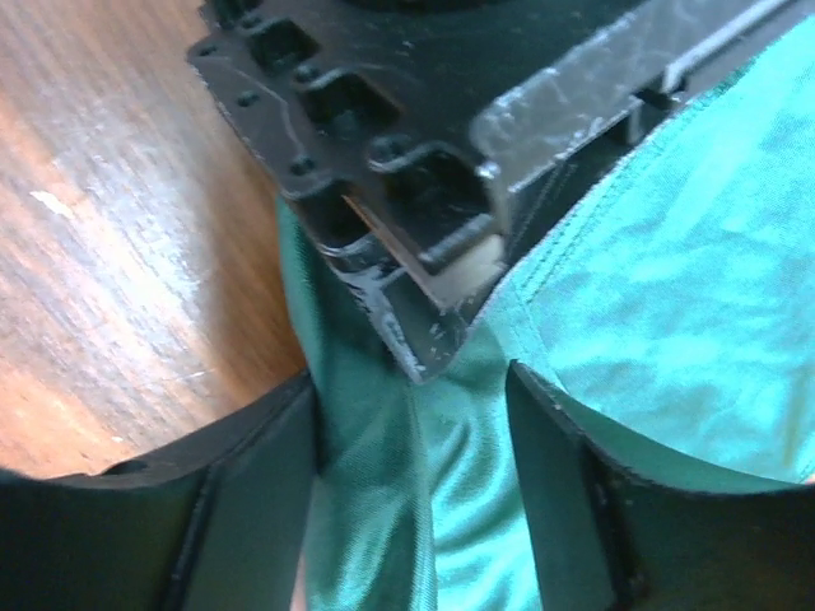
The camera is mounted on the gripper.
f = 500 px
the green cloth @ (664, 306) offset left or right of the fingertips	Right 8.9 cm
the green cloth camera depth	17.8 cm
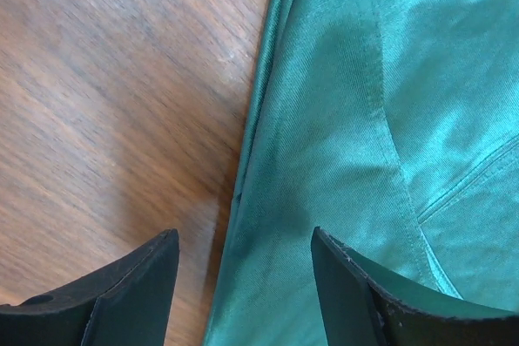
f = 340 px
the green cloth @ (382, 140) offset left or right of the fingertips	Right 6.2 cm
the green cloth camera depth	15.2 cm
